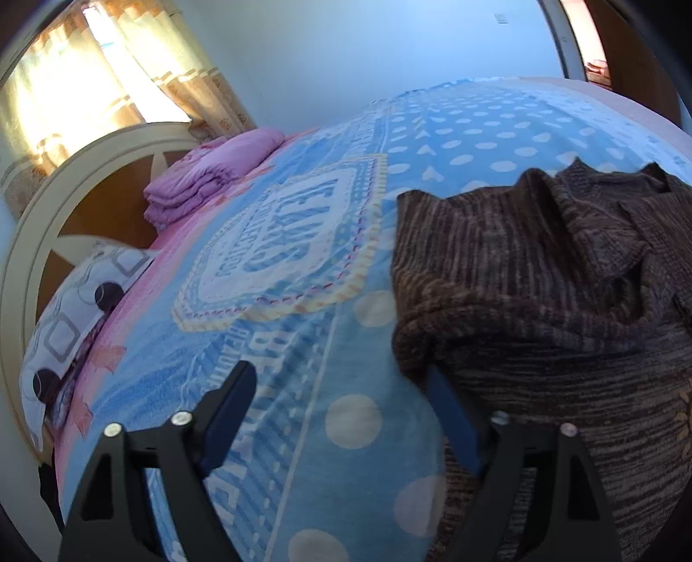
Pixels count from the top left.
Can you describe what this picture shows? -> A two-fingered gripper reaches over a bed with a blue dotted cover, where a dark brown striped garment lies, with a pillow and a folded purple blanket near the headboard and a curtained window behind.
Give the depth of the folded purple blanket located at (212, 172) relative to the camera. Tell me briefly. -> Looks like 712 mm.
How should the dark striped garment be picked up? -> Pinch a raised fold of the fabric gently and lift slowly so the knit doesn't snag or stretch.
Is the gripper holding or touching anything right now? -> It doesn't appear to be holding anything, though its right finger is up against or very near the dark cloth.
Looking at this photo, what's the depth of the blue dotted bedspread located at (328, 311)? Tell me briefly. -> It's 177 mm away.
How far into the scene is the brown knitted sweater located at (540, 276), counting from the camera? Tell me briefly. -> 117 mm, roughly.
